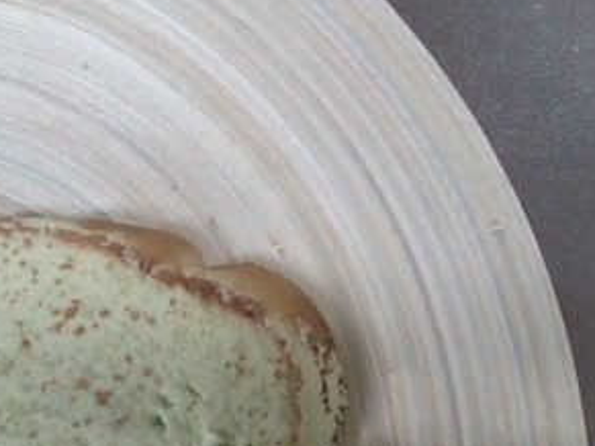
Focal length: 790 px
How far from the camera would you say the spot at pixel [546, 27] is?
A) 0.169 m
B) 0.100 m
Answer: A) 0.169 m
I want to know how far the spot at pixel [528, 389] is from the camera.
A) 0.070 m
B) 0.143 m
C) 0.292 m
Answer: B) 0.143 m
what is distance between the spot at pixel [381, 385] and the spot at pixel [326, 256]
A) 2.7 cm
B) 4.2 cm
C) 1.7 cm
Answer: A) 2.7 cm
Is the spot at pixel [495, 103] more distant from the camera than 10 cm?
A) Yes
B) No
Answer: A) Yes
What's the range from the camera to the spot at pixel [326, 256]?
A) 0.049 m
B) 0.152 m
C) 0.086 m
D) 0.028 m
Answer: B) 0.152 m
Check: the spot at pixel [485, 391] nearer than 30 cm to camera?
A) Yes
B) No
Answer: A) Yes
